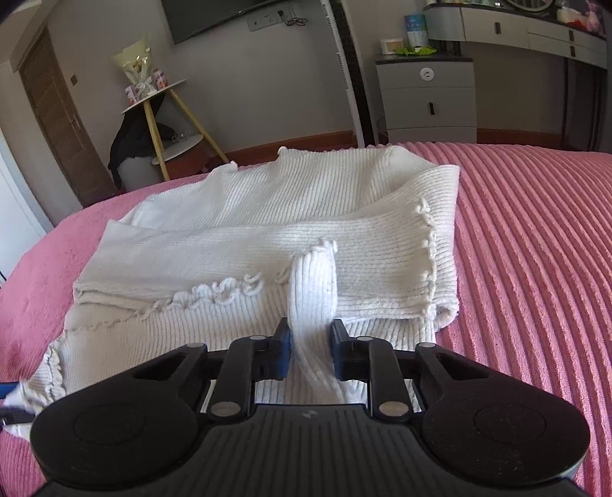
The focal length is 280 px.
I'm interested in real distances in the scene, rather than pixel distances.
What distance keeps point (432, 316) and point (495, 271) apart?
3.20 inches

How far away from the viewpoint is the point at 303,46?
1229 millimetres

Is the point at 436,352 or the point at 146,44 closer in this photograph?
the point at 436,352

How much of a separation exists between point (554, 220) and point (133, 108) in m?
2.036

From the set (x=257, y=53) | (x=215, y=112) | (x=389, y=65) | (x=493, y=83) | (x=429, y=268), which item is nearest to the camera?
(x=429, y=268)

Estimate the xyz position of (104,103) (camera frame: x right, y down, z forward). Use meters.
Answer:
(-1.622, -1.208, 1.556)

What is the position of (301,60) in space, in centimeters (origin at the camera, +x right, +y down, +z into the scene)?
(-5.0, -106.8, 129.4)

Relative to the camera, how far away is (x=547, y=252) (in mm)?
161

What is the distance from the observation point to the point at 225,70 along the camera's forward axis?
4.529ft

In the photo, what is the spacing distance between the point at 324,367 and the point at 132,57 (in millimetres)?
1878

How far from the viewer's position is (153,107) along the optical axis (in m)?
1.448

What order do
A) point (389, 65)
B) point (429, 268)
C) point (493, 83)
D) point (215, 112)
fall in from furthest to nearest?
point (215, 112), point (493, 83), point (389, 65), point (429, 268)

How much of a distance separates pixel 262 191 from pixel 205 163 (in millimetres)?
1731

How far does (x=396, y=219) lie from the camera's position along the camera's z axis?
0.181 m

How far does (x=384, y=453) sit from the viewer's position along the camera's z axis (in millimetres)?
44

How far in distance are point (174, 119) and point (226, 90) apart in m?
0.455

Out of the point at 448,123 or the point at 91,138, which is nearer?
the point at 448,123

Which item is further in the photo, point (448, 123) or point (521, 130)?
point (521, 130)

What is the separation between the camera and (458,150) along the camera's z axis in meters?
0.289

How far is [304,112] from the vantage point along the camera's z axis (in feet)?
5.005

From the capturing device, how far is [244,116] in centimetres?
159.5

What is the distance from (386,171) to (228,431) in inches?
9.25

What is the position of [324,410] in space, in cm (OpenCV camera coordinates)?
(0.3, 3.4, 5.6)
